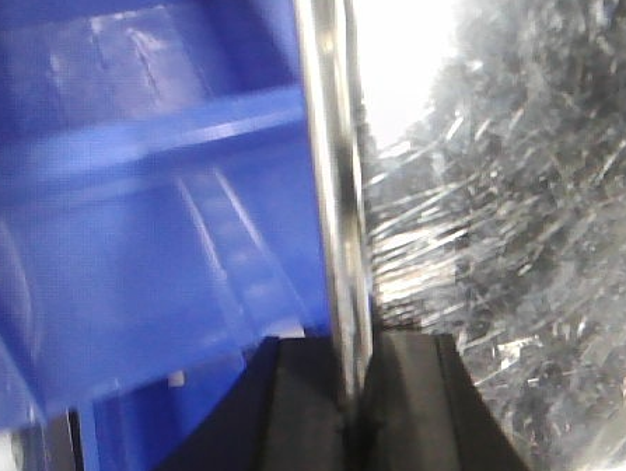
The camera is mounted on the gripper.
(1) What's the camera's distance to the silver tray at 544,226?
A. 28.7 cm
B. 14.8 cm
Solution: B
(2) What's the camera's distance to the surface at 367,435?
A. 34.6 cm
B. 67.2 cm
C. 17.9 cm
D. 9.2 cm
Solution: D
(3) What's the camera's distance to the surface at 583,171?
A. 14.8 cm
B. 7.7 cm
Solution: A
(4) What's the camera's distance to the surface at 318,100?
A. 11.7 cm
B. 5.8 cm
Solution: A
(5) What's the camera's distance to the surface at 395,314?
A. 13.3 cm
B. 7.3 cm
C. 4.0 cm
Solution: A
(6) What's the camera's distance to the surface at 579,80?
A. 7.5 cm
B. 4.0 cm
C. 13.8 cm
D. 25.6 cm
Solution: C
